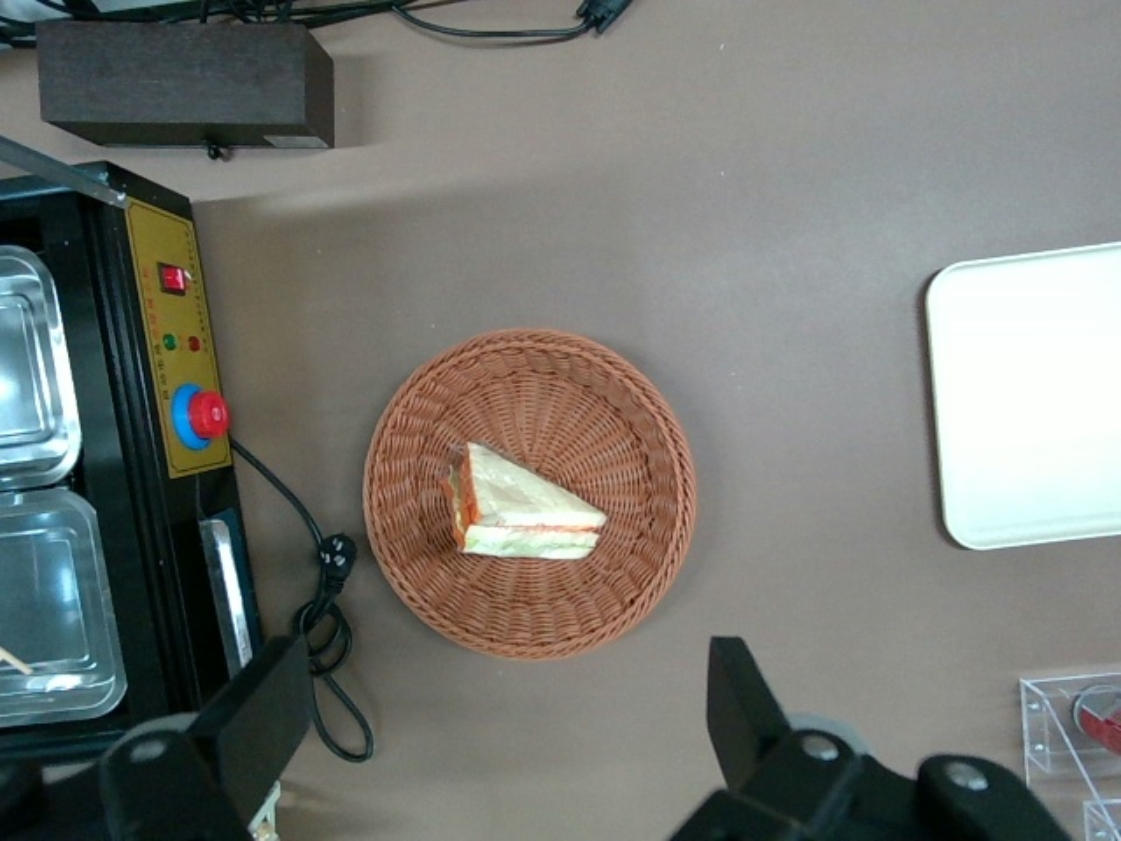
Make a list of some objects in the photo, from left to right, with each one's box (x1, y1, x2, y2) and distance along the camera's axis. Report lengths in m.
- black machine: [0, 165, 261, 760]; 0.534 m
- clear plastic container: [0, 489, 126, 727]; 0.575 m
- black box: [37, 21, 335, 149]; 0.567 m
- red cylindrical object: [187, 391, 229, 440]; 0.582 m
- brown wicker basket: [364, 329, 695, 659]; 0.624 m
- sandwich: [448, 443, 606, 561]; 0.532 m
- white tray: [927, 244, 1121, 548]; 0.615 m
- clear acrylic box: [1019, 671, 1121, 841]; 0.645 m

